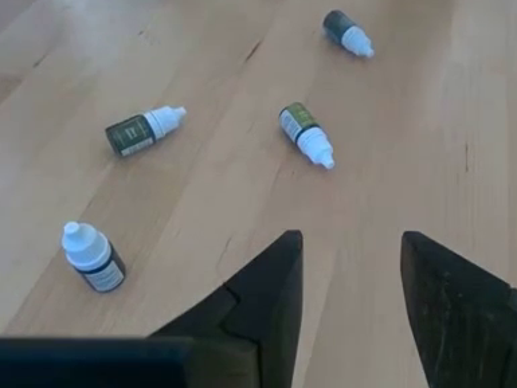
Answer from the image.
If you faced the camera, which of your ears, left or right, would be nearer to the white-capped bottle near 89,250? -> right
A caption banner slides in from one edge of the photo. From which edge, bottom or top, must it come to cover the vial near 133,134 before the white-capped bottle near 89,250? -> top
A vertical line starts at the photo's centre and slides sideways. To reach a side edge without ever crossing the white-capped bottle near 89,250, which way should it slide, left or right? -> right
